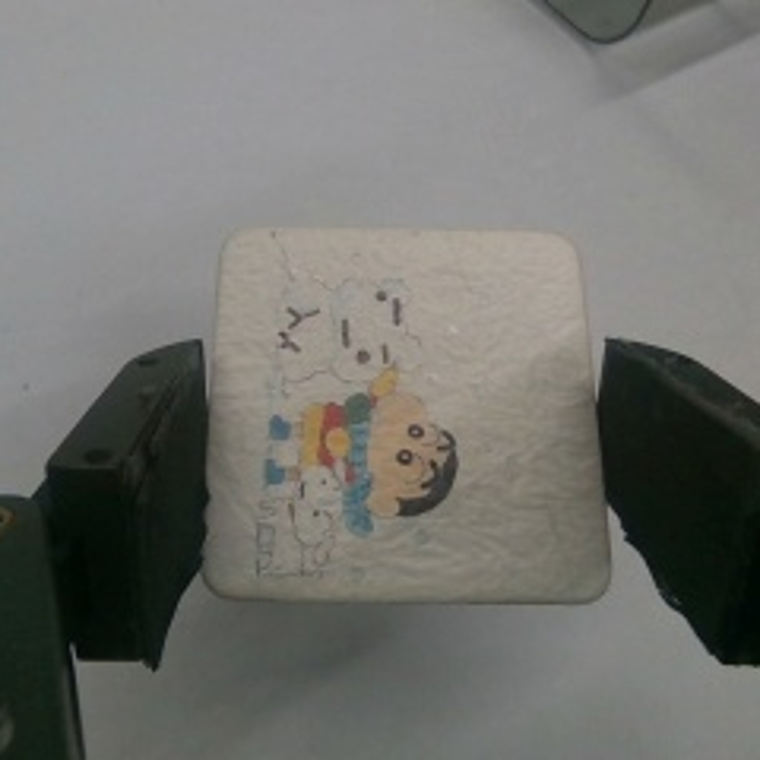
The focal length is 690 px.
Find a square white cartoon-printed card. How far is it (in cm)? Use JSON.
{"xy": [403, 473], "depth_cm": 8.7}
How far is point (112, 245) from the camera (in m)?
0.167
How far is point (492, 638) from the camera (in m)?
0.133
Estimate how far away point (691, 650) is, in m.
0.136
